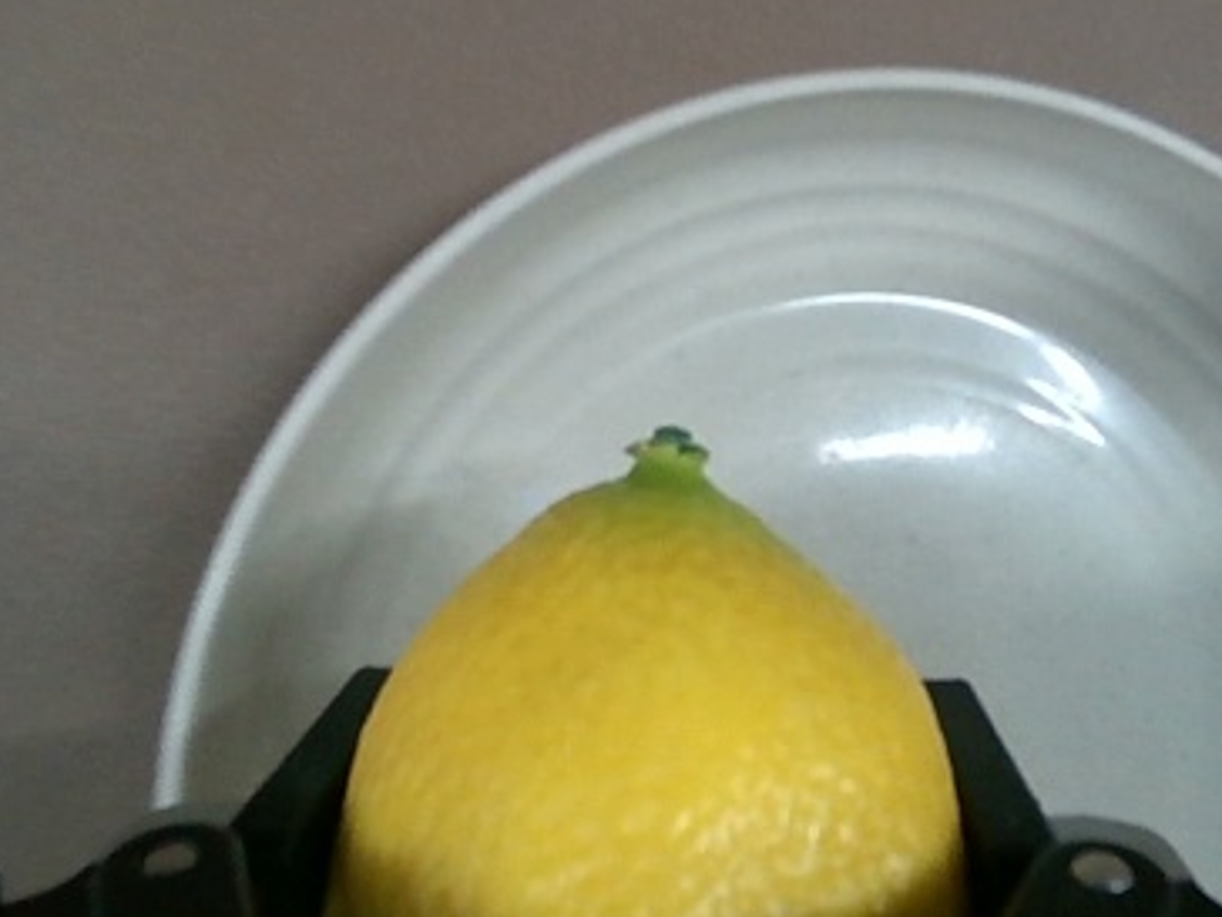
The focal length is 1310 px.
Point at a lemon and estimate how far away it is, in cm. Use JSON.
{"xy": [649, 824], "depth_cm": 10.4}
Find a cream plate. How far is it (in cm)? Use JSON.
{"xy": [1052, 381], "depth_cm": 20.1}
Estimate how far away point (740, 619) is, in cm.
11.9
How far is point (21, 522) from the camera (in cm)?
17.9
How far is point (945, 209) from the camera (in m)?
0.193
